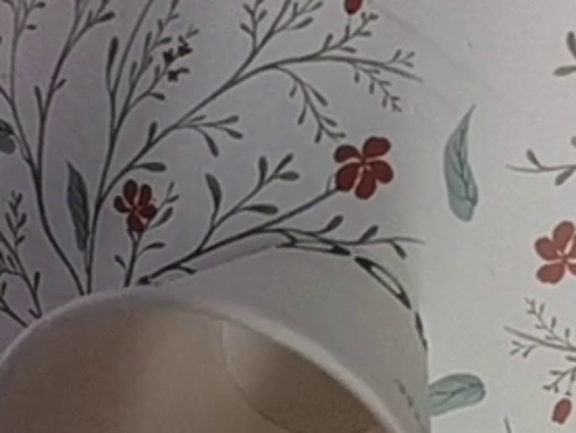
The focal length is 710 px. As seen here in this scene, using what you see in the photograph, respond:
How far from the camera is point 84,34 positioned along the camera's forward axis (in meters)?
0.219

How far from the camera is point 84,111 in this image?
0.223 m

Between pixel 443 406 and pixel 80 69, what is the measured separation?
156 millimetres

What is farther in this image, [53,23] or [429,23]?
[53,23]

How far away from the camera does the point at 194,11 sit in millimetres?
208

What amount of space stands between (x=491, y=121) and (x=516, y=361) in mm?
71

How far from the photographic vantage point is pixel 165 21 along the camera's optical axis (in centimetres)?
21.1

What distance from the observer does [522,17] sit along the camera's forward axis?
184mm

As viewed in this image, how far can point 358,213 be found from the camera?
205 mm

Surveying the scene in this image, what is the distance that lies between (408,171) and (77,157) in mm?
107

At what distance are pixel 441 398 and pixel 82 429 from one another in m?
0.112

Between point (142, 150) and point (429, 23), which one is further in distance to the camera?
point (142, 150)

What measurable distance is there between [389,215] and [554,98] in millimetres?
57

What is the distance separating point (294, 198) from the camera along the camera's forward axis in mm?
209

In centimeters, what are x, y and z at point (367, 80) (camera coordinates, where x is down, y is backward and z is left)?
(-3.9, -19.8, -2.2)

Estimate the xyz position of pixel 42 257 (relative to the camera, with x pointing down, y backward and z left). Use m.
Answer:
(0.013, -0.235, 0.085)

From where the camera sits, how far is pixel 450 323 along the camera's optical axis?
0.663 feet

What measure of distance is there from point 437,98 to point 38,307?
152 mm

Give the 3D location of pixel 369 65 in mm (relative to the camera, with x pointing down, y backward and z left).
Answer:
(-43, -197, -22)

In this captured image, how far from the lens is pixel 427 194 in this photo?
0.198 m
